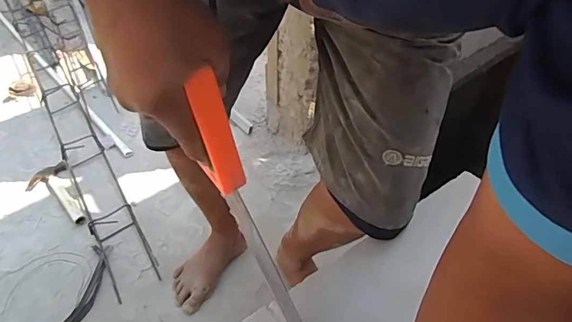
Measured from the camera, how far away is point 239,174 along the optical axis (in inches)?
13.28

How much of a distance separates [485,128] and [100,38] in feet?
1.840

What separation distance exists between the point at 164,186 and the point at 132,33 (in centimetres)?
99.4

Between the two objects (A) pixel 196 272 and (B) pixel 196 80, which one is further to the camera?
(A) pixel 196 272

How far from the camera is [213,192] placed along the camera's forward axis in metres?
0.811

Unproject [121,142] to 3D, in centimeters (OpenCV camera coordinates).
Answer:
(-53.0, -6.1, 131.1)

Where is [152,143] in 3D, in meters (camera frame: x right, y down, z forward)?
(-0.196, -0.026, 0.599)

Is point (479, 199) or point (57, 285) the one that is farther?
point (57, 285)

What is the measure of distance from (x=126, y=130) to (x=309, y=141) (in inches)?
38.49

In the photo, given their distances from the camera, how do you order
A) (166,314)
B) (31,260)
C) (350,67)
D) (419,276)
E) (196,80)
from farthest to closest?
(31,260)
(166,314)
(419,276)
(350,67)
(196,80)

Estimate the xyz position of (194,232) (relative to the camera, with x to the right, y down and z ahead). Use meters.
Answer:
(-0.233, 0.182, 1.050)

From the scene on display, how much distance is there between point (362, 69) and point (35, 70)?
1.604 metres

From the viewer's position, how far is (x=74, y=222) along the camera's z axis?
1.083 m

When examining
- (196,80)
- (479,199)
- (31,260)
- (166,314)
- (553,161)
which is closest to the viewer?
(553,161)

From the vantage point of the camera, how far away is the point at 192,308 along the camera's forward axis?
0.892 meters

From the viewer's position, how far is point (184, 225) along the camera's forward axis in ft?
3.521

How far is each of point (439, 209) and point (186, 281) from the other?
0.556 meters

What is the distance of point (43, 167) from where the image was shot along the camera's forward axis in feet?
4.101

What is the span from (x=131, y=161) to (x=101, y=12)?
107.4cm

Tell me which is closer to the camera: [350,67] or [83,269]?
[350,67]

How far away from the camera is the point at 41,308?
0.928m

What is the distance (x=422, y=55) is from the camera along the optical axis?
0.449 meters

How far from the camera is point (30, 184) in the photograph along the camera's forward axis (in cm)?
115.5
